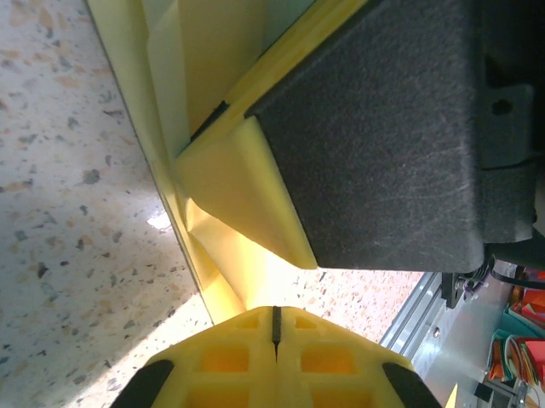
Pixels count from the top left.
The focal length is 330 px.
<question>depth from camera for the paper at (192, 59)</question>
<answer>3.4 inches</answer>
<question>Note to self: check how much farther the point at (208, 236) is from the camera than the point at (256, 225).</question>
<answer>1.3 inches</answer>
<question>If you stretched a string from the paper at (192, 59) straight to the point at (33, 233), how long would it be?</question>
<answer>2.2 inches</answer>
